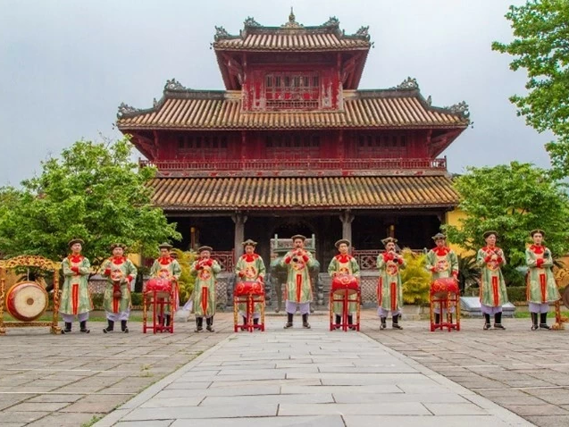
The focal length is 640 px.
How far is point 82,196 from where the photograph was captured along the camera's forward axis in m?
16.7

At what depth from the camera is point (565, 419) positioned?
3742 mm

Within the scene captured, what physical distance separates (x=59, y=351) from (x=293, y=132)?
18464 millimetres

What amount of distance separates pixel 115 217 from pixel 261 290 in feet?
22.9

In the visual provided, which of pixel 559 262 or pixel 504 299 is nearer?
pixel 504 299

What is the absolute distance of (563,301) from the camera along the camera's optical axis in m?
11.9

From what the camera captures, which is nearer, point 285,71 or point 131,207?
point 131,207

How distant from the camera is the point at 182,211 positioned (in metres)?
22.7

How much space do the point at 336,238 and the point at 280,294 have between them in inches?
214

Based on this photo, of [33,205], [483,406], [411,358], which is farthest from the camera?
[33,205]

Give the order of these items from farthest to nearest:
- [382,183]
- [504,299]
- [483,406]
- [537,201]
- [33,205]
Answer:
[382,183] > [537,201] > [33,205] > [504,299] > [483,406]

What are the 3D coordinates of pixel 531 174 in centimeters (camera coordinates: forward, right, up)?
(2056, 798, 125)

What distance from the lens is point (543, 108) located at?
57.8 feet

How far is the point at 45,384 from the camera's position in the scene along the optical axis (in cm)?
545

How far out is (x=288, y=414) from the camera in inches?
149

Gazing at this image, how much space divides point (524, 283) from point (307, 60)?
1270cm

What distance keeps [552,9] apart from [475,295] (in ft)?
29.0

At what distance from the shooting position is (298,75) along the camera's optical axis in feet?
88.9

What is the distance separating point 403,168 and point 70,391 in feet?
69.1

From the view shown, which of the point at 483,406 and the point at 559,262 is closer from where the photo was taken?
the point at 483,406

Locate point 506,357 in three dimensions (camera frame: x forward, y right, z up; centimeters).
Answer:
(689, 240, -156)

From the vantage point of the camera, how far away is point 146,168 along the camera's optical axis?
19134 mm

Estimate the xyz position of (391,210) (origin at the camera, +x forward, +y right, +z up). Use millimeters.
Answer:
(22954, 3848, 113)
